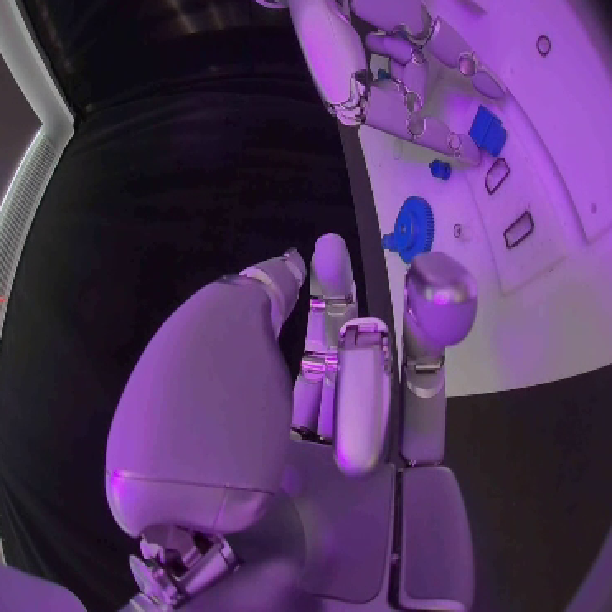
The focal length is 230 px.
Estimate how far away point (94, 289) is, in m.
0.590
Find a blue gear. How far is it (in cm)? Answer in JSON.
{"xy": [413, 233], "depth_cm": 20.0}
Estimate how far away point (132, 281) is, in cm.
58.8
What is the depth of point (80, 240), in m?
0.653
